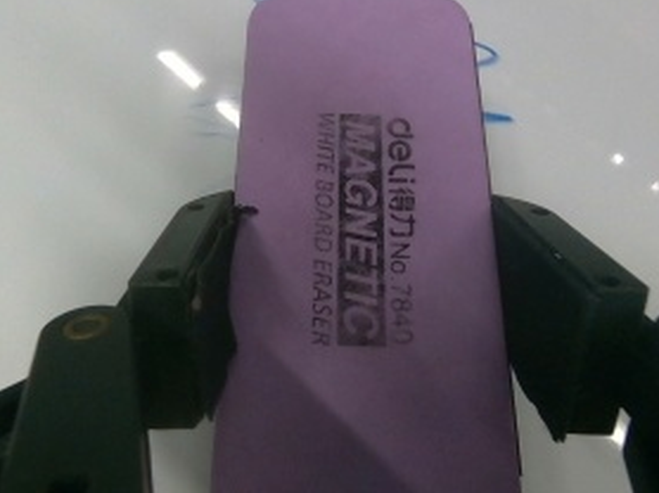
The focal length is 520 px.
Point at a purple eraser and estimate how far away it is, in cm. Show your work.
Location: (363, 406)
Edges: (238, 244), (491, 244)
Size in the image = 491 − 238 = 253 px
Physical size ≈ 4.2 cm
Depth = focal length × physical size ÷ size in the image = 520 × 4.2 ÷ 253 = 8.6 cm
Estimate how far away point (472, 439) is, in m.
0.08
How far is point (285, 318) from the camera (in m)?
0.08
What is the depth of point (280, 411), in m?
0.08
